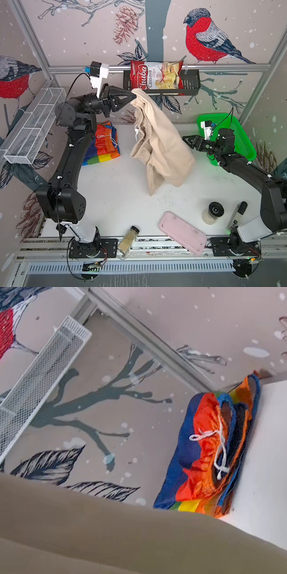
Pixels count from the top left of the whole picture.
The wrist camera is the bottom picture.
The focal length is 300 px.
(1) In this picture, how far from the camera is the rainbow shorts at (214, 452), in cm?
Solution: Approximately 56.9 centimetres.
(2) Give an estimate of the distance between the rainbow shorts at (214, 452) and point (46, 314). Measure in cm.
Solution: I'd say 48.7 centimetres.
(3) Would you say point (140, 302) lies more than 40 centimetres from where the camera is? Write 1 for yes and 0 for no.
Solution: 1
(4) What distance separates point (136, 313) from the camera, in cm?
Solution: It's about 79.7 centimetres away.
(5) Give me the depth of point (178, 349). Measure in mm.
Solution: Close to 818 millimetres.
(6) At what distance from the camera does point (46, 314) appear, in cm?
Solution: I'd say 80.1 centimetres.
